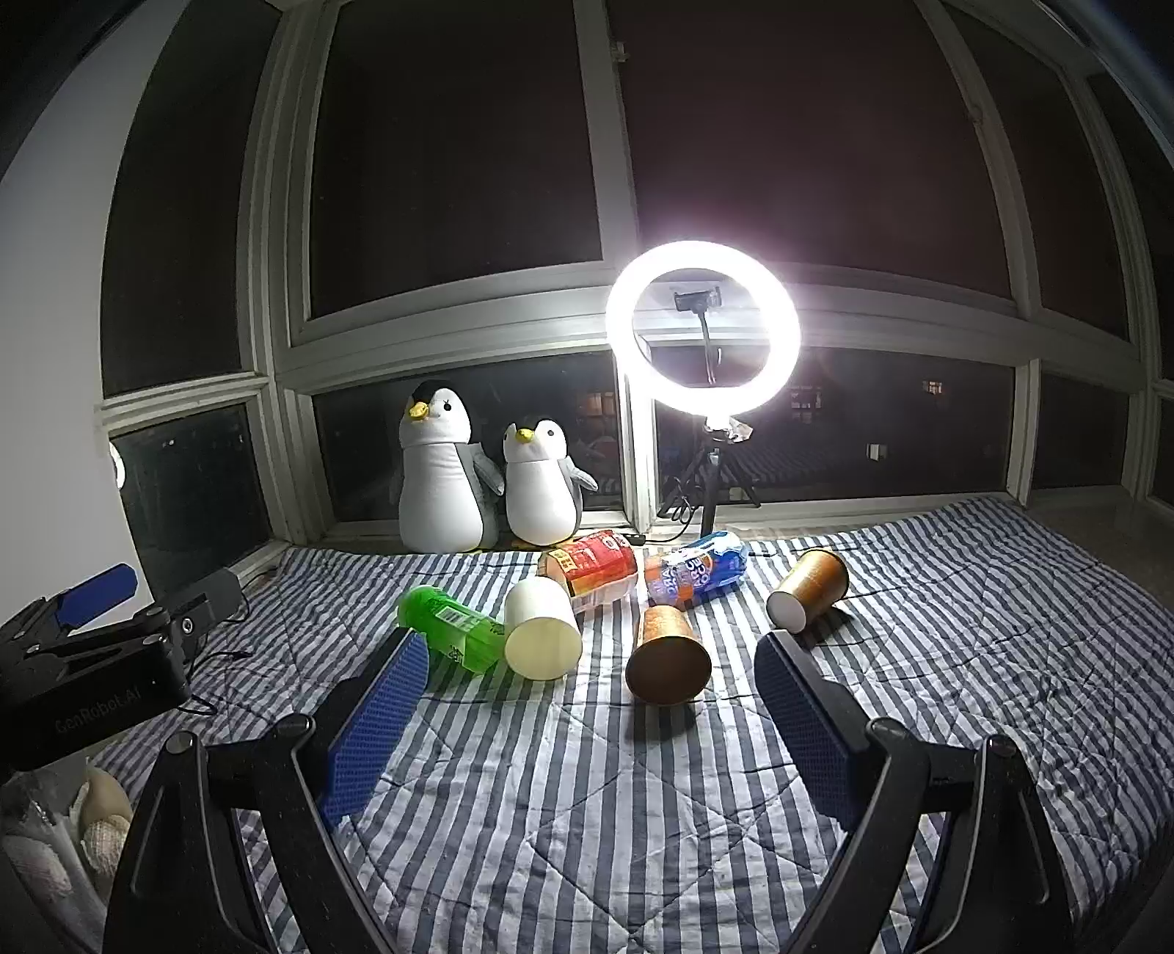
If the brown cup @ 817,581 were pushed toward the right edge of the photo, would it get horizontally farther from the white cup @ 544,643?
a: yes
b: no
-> a
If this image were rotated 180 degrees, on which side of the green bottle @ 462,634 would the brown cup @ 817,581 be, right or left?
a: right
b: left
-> b
